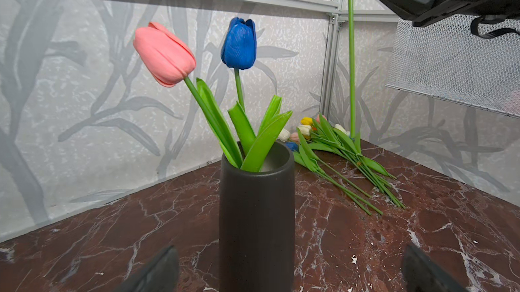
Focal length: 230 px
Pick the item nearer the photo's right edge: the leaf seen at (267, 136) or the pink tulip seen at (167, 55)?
The leaf

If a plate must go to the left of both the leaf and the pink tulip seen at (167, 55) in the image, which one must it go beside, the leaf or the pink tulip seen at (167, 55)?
The pink tulip

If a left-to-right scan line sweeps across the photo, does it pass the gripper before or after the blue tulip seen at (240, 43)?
After

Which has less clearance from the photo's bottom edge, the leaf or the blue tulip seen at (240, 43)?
The leaf

